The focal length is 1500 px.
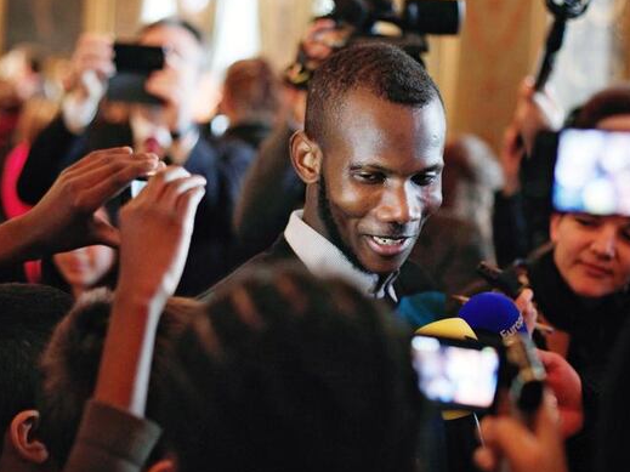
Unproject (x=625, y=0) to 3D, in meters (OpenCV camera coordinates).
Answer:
(1.19, -0.90, 5.69)

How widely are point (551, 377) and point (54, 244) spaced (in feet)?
2.44

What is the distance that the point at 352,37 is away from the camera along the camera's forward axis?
332 centimetres

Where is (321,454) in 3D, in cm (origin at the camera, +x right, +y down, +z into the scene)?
(1, 20, 135)

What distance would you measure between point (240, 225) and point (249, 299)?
217 cm

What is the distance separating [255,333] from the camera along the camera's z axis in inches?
54.2

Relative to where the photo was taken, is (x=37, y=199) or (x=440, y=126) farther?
(x=37, y=199)

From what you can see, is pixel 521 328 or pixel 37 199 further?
pixel 37 199

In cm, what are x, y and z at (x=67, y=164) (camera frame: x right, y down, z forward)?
(-65, -19, 399)

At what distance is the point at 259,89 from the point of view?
5180mm

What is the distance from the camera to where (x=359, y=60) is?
2502 mm

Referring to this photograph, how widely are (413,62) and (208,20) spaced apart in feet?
46.7

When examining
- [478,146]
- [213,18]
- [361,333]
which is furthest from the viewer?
[213,18]

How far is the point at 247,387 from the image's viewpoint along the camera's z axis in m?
1.36

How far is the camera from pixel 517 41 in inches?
265

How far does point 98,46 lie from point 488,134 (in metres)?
2.90

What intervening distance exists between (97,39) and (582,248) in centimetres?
201

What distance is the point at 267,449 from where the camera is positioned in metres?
1.35

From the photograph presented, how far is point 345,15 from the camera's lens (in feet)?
11.0

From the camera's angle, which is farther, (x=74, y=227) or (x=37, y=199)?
(x=37, y=199)

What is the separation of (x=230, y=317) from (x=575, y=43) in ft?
15.8

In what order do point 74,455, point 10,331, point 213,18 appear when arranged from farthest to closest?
1. point 213,18
2. point 10,331
3. point 74,455

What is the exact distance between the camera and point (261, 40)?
16128 mm
